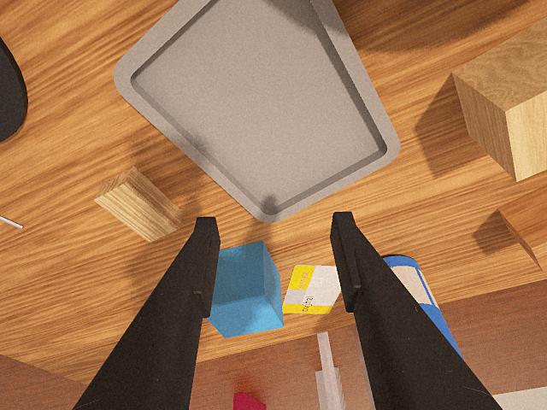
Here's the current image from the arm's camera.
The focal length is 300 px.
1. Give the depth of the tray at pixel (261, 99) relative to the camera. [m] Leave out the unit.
0.164
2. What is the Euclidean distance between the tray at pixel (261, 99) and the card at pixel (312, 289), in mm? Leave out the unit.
200
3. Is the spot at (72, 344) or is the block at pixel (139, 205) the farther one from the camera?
spot at (72, 344)
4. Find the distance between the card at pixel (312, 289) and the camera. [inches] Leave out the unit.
11.8
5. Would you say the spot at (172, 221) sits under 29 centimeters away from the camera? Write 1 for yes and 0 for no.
1
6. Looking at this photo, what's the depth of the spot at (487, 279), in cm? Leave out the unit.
30.3
